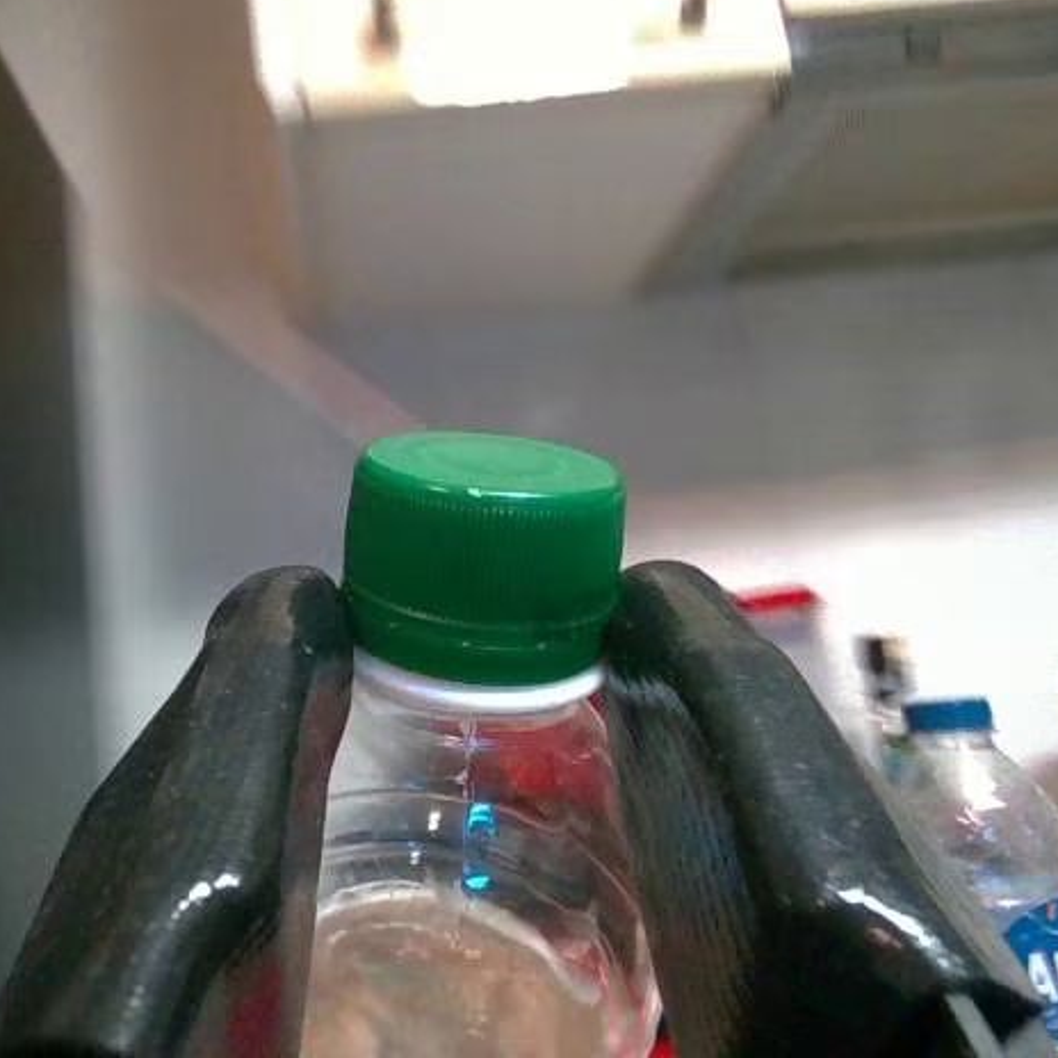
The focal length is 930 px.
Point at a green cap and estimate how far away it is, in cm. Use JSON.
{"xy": [484, 539], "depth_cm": 8.4}
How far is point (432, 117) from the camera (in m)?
0.53
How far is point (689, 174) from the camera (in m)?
0.62
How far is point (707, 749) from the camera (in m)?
0.07
